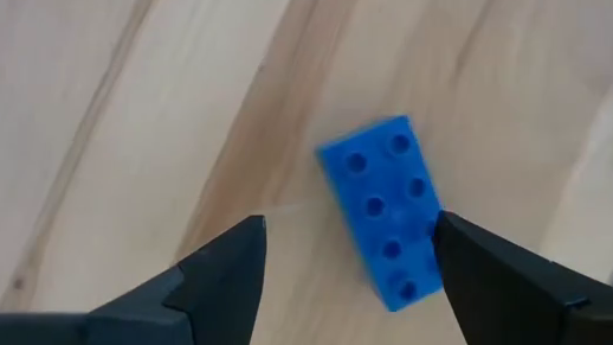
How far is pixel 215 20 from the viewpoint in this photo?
0.460 ft

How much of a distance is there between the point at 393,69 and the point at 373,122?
2.3 centimetres

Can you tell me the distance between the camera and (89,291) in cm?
14.2

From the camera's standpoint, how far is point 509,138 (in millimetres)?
167

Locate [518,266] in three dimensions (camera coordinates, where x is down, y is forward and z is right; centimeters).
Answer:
(1.7, 7.0, 4.0)

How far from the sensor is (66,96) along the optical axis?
0.134 m

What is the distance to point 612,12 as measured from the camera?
0.171 m

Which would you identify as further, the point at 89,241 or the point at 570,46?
the point at 570,46

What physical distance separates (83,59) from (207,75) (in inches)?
1.66

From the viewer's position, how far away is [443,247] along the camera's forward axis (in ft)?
0.320

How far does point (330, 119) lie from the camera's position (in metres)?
0.152

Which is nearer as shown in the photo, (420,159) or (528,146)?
(420,159)

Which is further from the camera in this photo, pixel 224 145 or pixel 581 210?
pixel 581 210

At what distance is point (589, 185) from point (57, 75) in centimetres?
22.8

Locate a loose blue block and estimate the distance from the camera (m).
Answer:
(388,209), 0.134 m

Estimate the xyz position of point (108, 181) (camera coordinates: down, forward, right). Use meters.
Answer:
(0.003, 0.139, -0.071)

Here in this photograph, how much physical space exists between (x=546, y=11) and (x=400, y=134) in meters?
0.098

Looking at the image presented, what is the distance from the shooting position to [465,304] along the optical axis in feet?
0.283
